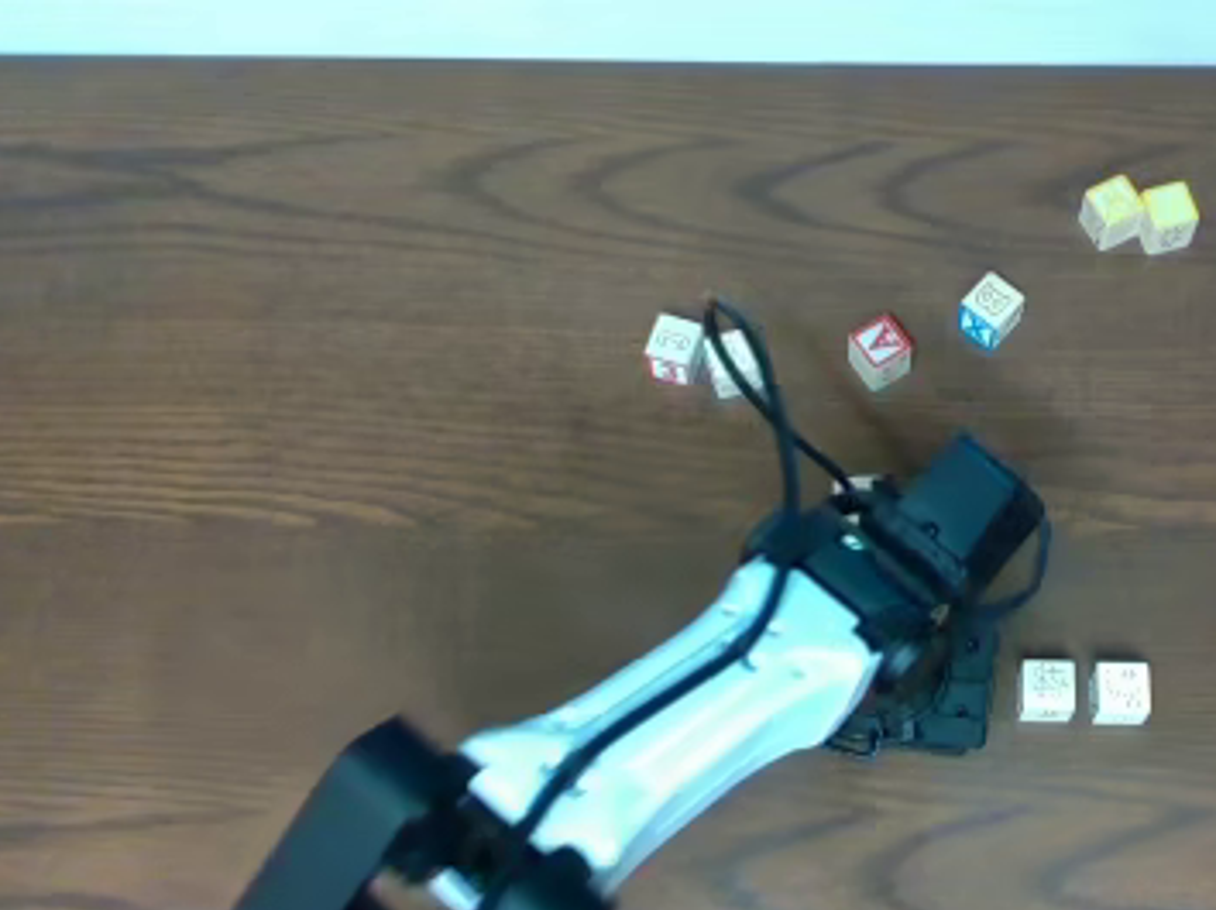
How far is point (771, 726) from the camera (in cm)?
55.5
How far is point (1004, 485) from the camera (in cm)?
67.4
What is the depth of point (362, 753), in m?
0.456
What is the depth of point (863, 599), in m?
0.603
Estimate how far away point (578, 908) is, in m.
0.445
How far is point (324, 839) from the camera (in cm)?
45.9
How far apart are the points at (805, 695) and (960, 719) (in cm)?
22.8
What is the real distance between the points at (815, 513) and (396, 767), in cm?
22.9
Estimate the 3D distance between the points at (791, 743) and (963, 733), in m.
0.204
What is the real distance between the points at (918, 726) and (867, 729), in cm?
2.6
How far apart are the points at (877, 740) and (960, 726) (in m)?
0.043
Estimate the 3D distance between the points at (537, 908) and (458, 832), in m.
0.051
